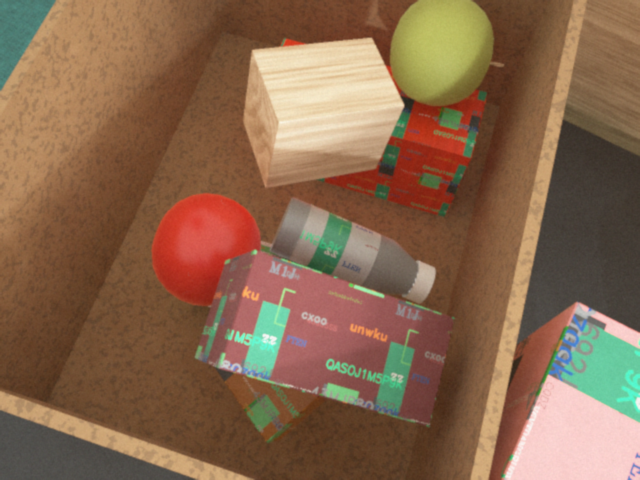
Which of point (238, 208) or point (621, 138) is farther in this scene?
point (621, 138)

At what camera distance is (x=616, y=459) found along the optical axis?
28.8cm

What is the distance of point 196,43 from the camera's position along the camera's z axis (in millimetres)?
575

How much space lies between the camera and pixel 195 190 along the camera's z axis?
0.565 m

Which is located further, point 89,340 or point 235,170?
point 235,170

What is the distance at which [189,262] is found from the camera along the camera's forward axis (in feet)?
1.306

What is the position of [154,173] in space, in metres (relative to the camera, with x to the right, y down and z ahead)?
(-0.151, -0.061, 0.569)

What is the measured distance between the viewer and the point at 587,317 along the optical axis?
31.3 centimetres

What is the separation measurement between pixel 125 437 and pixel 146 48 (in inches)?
12.42

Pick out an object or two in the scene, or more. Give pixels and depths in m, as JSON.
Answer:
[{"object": "block", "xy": [319, 110], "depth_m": 0.385}]

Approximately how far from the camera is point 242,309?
315 mm

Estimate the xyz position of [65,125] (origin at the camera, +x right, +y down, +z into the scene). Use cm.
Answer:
(-16.5, -7.4, 40.4)

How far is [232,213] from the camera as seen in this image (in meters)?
0.414

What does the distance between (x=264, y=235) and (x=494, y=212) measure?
207 mm

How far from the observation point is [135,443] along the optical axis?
0.277 meters

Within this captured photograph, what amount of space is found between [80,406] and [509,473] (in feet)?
1.137

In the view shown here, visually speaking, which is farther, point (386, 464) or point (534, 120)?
point (386, 464)

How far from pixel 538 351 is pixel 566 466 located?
0.232ft
